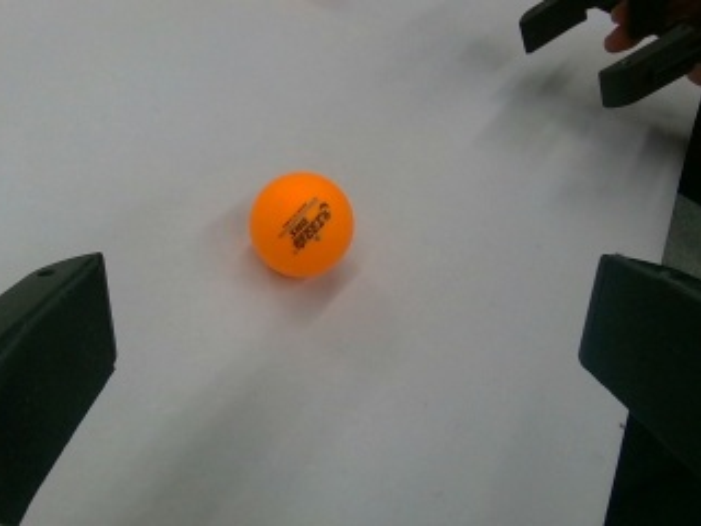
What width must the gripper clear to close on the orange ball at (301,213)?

That'd be about 3.7 centimeters.

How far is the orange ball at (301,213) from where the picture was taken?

Roughly 16.6 centimeters.

